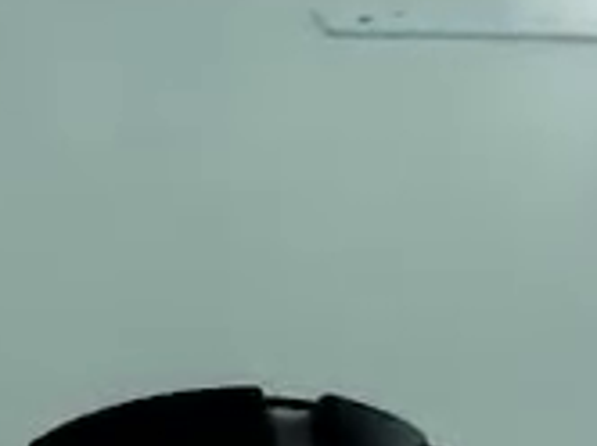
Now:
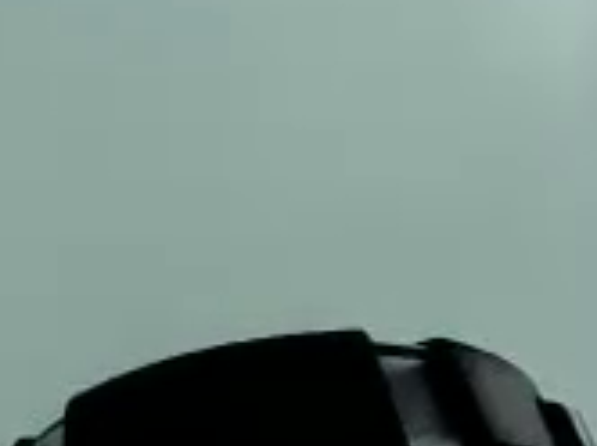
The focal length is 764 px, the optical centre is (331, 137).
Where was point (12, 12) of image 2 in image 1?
[21, 131]
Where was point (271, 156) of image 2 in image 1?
[264, 264]
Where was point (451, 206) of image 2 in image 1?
[438, 305]
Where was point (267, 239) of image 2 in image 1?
[258, 342]
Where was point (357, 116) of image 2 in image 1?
[349, 223]
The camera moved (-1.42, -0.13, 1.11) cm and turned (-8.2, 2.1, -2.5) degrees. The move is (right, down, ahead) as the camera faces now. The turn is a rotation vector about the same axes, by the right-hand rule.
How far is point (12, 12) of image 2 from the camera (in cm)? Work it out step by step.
Match in image 1: (21, 131)
Lens distortion: too large to triangulate
Depth: about 31.6 cm
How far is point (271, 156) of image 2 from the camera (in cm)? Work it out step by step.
Match in image 1: (264, 264)
Lens distortion: small
With the camera's turn undone = (264, 264) rotated by (8.2, -2.1, 2.5) degrees = (234, 150)
Shift in x = 234 - 271 = -37 px
Pixels from centre = 234 - 331 = -97 px
Depth = (focal length * move right - pixels from centre * move ahead) / shift = (764 * (-1.42) - (-97) * 1.11) / (-37) = (-1084.88 - (-107.67)) / (-37) = -977.21 / (-37) = 26.4 cm
